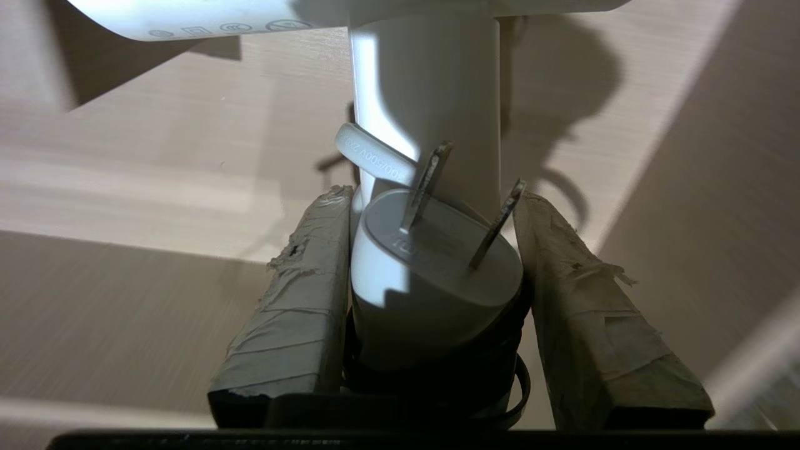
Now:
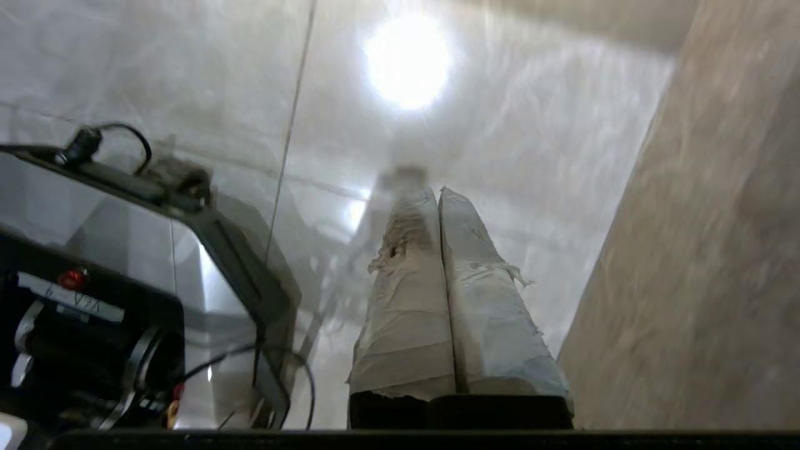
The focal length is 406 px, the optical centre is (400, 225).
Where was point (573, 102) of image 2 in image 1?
hidden
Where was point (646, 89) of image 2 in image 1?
out of view
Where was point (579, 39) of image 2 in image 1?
out of view
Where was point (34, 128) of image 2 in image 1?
out of view
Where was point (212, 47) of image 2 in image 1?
out of view
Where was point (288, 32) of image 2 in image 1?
out of view
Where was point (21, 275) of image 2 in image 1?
out of view
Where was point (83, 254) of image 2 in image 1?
out of view
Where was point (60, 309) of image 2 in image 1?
out of view
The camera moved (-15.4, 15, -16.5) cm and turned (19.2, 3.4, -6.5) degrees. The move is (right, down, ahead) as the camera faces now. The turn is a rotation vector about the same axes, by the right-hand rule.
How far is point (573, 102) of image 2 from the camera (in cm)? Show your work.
In image 1: hidden, so can't triangulate
Depth ≈ 63.8 cm
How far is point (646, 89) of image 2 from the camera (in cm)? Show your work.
In image 1: out of view, so can't triangulate
Depth ≈ 63.2 cm
